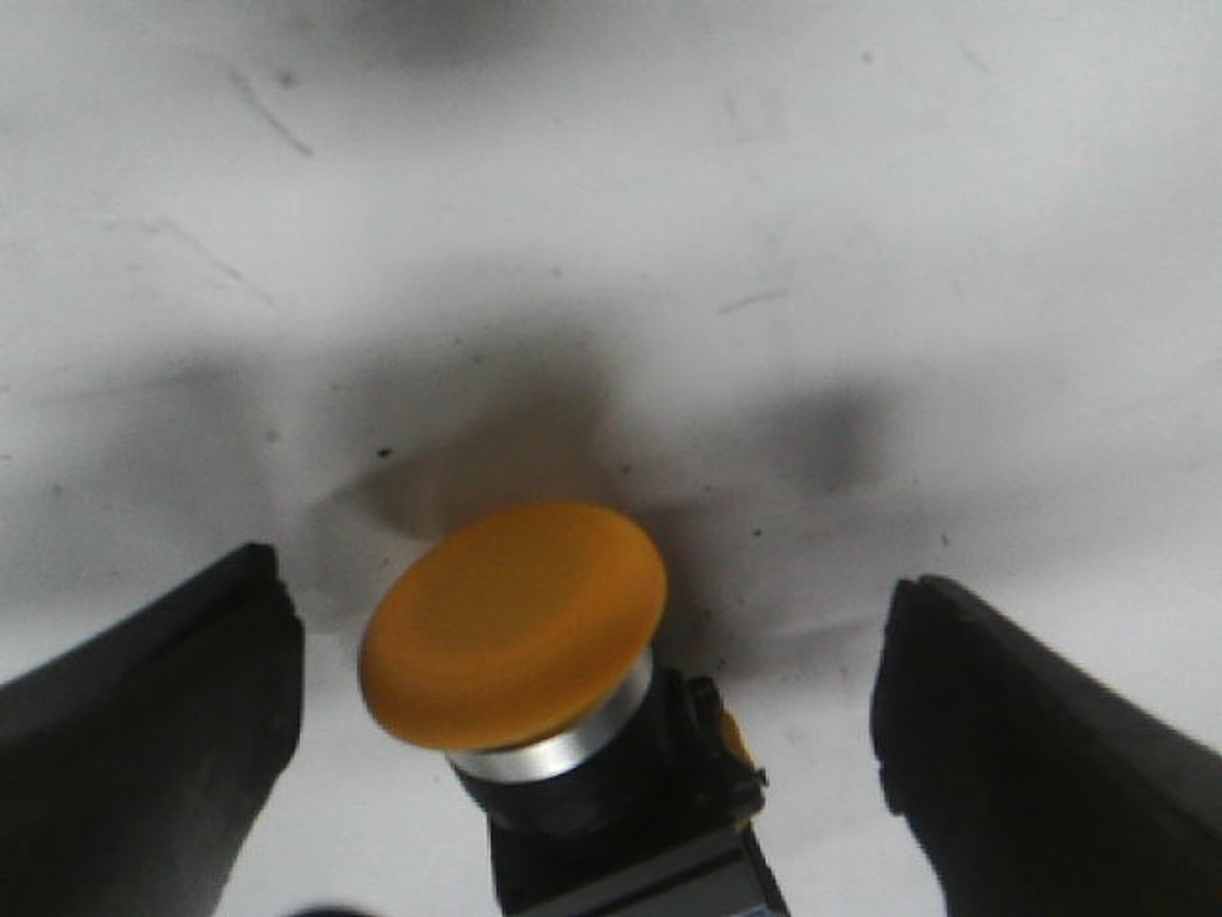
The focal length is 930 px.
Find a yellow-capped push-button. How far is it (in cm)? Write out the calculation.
Pixel: (520, 621)
Edge pixels: (376, 719), (648, 538)
Size in the image = √((648 − 376)² + (719 − 538)²) = 327 px
True size ≈ 3.8 cm
Distance = focal length × true size ÷ size in the image = 930 × 3.8 ÷ 327 = 10.8 cm
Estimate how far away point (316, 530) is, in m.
0.13
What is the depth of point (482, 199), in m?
0.12
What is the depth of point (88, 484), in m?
0.12
